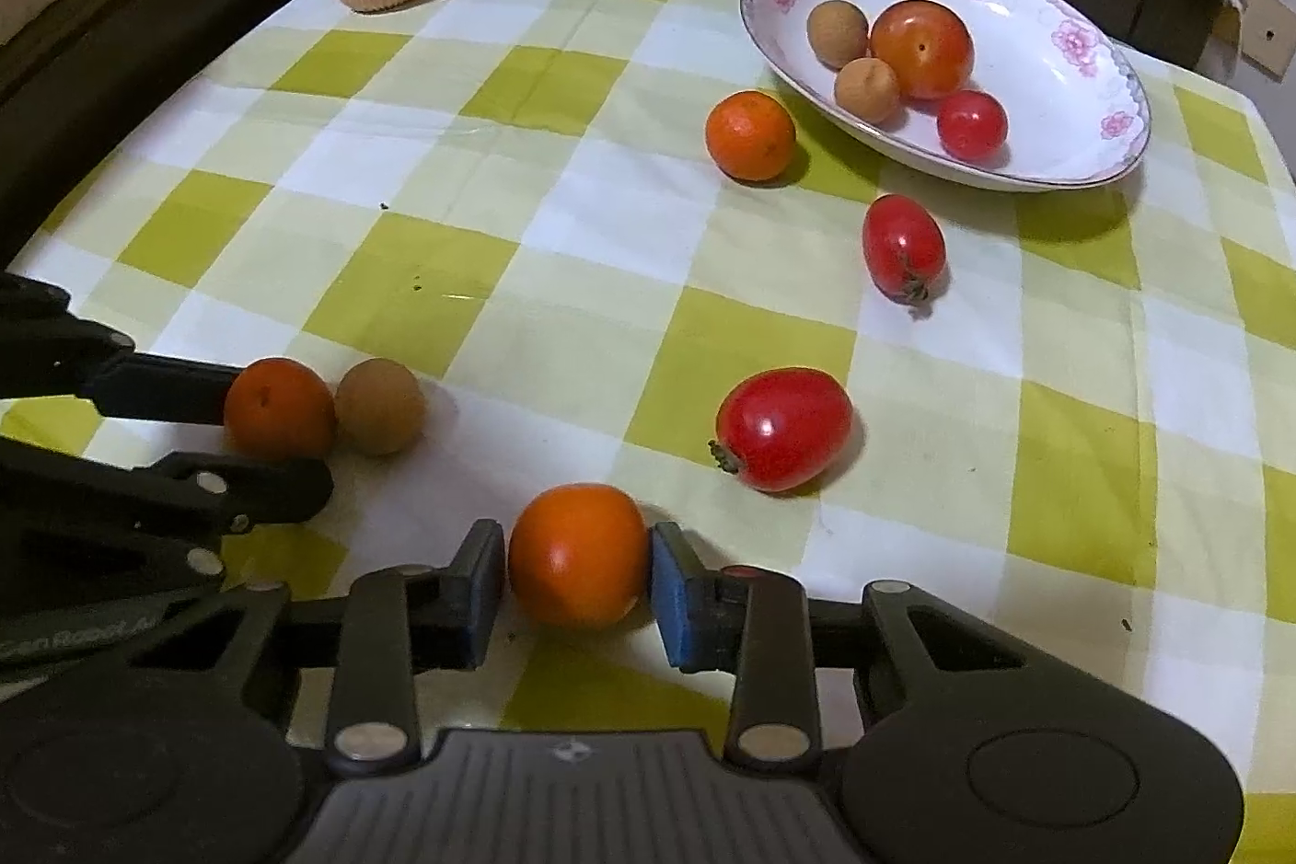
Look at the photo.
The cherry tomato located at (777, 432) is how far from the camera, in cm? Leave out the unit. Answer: 15.9
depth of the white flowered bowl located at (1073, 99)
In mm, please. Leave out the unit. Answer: 223
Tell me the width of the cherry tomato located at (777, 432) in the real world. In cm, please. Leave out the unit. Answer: 3.5
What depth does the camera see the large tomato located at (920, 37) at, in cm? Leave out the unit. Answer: 20.9
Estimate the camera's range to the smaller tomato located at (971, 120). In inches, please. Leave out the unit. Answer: 8.0
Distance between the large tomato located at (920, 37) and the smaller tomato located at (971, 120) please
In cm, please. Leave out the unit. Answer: 3.8
